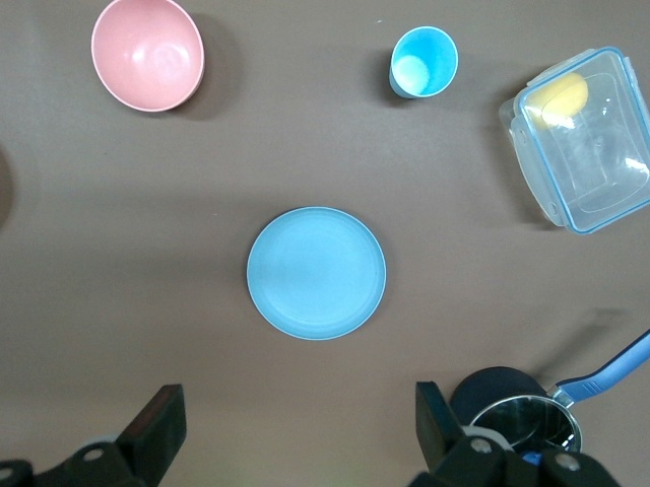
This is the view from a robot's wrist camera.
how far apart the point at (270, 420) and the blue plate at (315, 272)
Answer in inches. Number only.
10.3
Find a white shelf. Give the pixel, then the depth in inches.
not in the image
